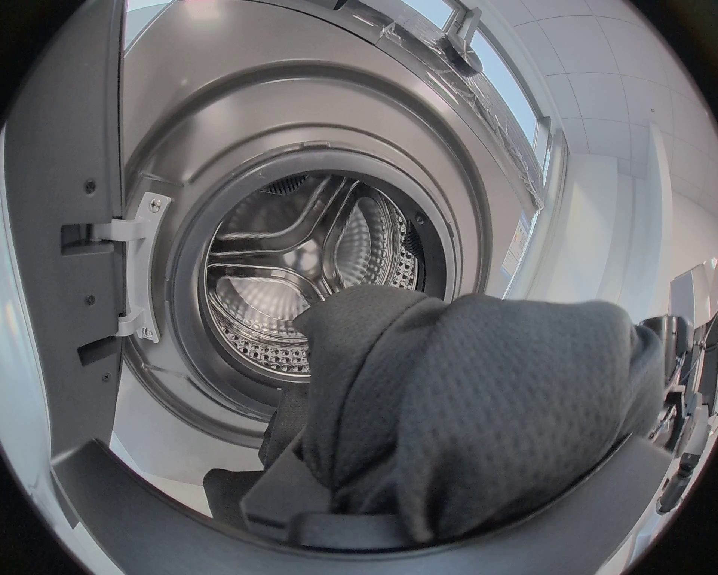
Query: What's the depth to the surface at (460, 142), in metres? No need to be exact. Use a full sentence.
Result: The distance between the lens and the surface at (460, 142) is 0.17 m.
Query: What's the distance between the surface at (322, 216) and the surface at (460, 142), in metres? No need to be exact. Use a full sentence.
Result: The real-world distance between the surface at (322, 216) and the surface at (460, 142) is approximately 0.33 m.
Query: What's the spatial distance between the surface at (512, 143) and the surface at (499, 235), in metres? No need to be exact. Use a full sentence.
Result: The 3D distance between the surface at (512, 143) and the surface at (499, 235) comes to 0.14 m.
